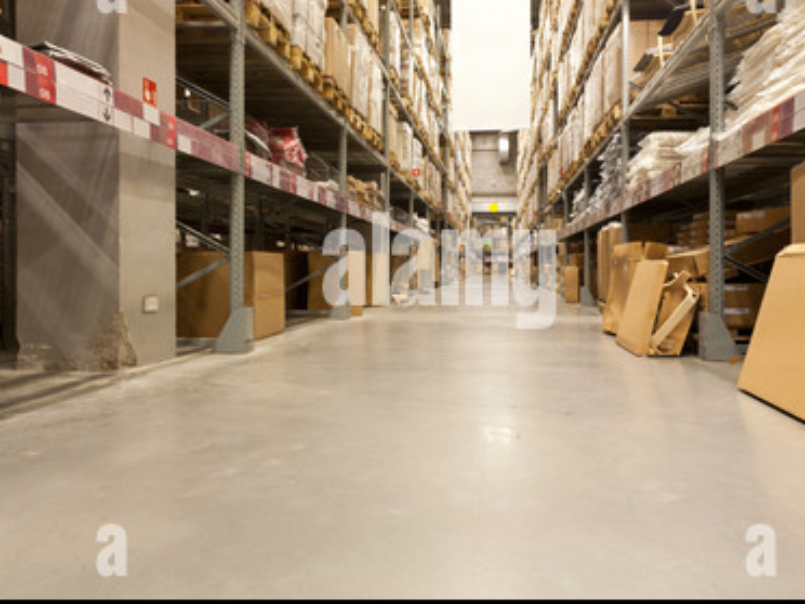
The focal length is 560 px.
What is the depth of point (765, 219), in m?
3.670
